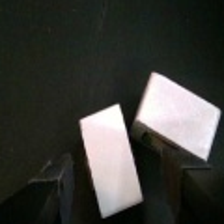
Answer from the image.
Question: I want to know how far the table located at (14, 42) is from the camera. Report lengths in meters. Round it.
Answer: about 0.23 m

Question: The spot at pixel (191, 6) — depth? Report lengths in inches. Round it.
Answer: about 10 in

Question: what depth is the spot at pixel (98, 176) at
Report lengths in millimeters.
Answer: about 178 mm

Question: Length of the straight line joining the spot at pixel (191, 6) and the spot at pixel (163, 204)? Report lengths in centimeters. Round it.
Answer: about 13 cm

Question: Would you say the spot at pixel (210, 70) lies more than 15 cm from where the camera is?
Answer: yes

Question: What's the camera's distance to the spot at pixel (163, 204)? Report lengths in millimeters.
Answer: about 213 mm

